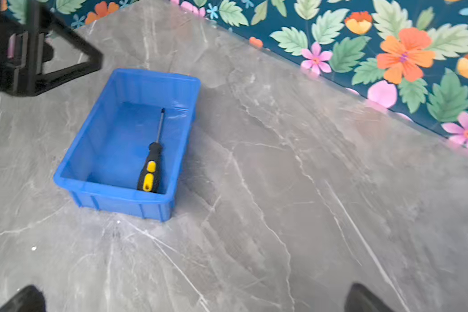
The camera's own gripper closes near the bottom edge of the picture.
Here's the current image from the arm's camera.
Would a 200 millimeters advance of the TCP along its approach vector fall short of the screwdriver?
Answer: Yep.
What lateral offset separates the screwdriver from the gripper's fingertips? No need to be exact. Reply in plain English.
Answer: Taken left-right from the claw, the screwdriver is located 43 millimeters to the left.
